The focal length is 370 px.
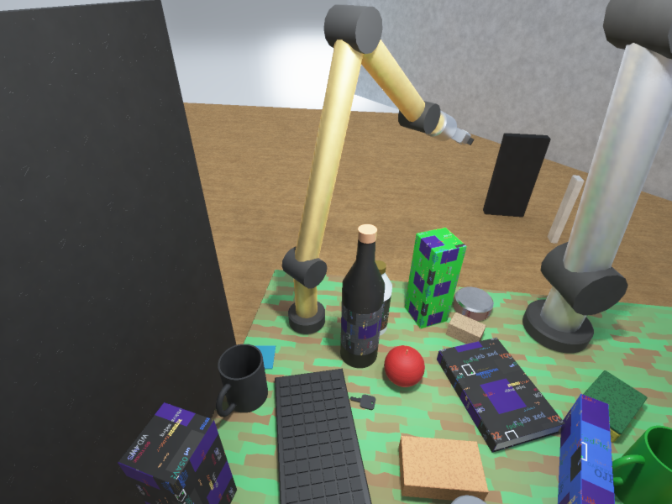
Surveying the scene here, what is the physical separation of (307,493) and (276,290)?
469 mm

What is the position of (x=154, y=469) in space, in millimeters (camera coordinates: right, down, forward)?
(-194, 233, 400)

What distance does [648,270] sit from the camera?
7.294 feet

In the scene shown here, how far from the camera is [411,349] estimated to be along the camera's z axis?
0.696m

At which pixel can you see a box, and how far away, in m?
(179, 460), 0.408 m

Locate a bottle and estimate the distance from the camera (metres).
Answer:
[362, 303], 0.636 metres

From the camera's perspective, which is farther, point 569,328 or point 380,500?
point 569,328

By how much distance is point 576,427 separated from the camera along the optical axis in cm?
57.1

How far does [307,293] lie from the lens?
75.8 centimetres

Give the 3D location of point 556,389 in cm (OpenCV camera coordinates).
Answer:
(41.6, 25.9, 70.6)

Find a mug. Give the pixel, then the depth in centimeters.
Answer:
[244, 388], 62.0 centimeters

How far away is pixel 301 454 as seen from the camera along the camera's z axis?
1.929 ft

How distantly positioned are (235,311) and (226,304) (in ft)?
2.783

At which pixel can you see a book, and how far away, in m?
[498,394], 0.664 m

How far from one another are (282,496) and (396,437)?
202mm

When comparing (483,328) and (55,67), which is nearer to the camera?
(55,67)

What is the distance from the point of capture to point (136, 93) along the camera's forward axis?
2.053 ft

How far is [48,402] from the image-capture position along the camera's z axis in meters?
0.504

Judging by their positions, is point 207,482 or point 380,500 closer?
point 207,482

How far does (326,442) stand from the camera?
23.75 inches

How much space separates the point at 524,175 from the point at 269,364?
2.389 meters
